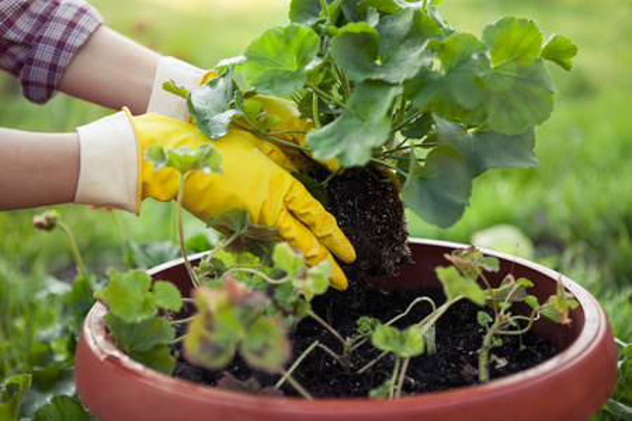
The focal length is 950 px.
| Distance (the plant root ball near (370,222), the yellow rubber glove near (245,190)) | 11.3 cm |
